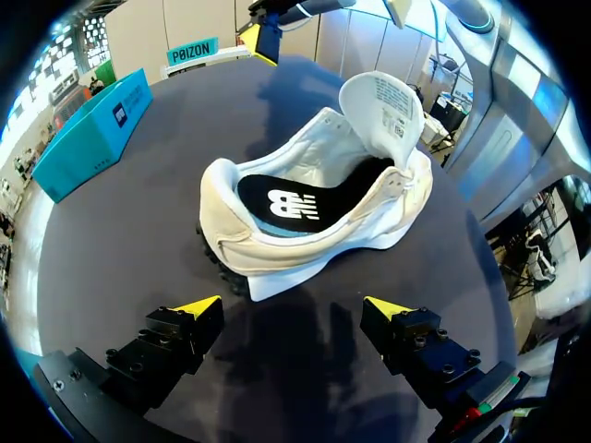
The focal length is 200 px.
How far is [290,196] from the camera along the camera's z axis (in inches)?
5.73

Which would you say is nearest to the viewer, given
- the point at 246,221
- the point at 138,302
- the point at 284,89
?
the point at 246,221

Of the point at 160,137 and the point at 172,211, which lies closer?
the point at 172,211

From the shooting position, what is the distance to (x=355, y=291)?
185 millimetres

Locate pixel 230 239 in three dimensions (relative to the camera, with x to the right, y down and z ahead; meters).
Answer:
(-0.035, 0.007, 0.103)

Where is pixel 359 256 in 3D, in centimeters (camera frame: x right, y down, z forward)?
(7.2, 3.3, 20.4)

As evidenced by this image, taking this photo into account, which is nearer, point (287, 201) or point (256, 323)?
point (287, 201)

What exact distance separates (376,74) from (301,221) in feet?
0.379

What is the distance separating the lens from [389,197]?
0.126 m

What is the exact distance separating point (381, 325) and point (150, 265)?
235 mm

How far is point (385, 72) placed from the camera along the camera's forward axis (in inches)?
65.26

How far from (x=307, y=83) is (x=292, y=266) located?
1.768 feet

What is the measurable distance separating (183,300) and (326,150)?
0.203m

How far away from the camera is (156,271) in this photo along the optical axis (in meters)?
0.180

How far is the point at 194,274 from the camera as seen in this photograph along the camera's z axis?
18.3 centimetres

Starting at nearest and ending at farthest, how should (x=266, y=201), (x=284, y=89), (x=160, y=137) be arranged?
(x=266, y=201) → (x=160, y=137) → (x=284, y=89)

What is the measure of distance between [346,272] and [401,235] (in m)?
0.081

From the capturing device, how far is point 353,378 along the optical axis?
0.139m

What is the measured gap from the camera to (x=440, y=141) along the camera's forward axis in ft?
5.237

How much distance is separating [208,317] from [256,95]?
477 mm

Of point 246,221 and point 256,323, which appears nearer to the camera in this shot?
point 246,221

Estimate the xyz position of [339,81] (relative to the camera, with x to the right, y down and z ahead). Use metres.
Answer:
(0.143, -0.455, 0.480)

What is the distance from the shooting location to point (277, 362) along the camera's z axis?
147 millimetres
